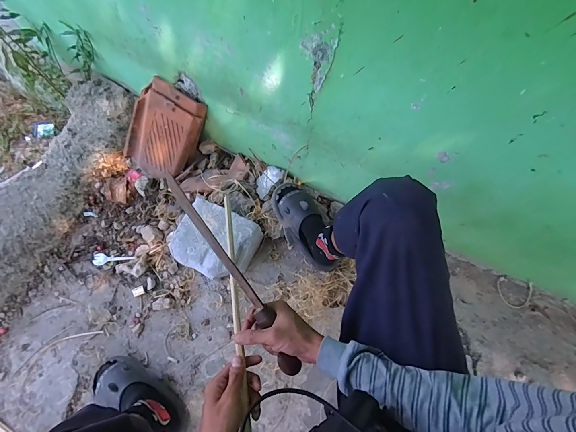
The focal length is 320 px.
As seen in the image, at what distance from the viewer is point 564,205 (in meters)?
0.629

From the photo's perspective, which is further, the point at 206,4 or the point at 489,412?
the point at 206,4

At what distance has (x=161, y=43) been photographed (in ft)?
2.800

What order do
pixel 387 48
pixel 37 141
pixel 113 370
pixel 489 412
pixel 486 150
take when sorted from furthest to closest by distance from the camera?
pixel 37 141 → pixel 113 370 → pixel 486 150 → pixel 387 48 → pixel 489 412

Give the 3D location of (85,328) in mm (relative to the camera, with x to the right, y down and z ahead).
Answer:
(-586, 326, 919)

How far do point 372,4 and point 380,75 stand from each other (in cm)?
12.4

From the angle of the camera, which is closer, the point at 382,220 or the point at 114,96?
the point at 382,220

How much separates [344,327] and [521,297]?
665mm

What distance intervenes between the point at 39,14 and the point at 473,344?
1.671 meters

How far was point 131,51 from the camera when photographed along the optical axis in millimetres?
950

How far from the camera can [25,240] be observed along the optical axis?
98.6 centimetres

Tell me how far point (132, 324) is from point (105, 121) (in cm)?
71.0

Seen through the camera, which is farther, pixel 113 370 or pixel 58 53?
pixel 58 53

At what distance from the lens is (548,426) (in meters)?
0.299

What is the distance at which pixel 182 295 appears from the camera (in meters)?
0.961

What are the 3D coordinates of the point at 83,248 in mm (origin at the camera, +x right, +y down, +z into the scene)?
(-663, 106, 1031)

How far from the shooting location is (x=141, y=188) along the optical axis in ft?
3.582

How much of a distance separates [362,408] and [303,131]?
0.657m

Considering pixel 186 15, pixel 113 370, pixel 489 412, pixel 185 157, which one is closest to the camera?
pixel 489 412

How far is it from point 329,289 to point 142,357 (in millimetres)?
563

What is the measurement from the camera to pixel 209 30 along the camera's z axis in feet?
2.375

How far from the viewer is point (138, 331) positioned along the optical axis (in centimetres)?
92.8

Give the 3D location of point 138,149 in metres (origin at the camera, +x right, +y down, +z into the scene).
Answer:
(-0.519, -0.231, 1.105)
